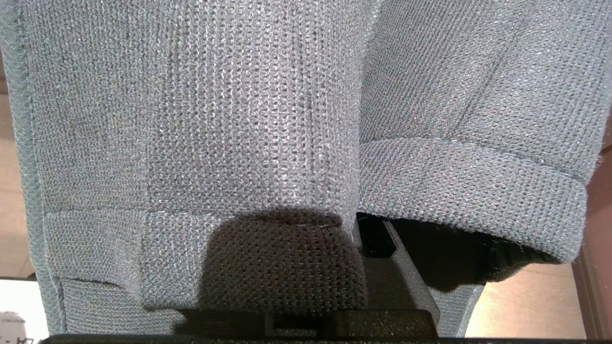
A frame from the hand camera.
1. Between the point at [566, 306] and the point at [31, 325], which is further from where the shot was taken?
The point at [566, 306].
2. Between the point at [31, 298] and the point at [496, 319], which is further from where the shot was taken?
The point at [496, 319].
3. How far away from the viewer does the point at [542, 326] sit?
Maybe 63.6 centimeters.
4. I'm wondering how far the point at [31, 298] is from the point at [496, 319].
About 79.7 centimeters, straight-line.
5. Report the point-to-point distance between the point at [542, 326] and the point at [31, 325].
It comes to 88.1 centimeters.
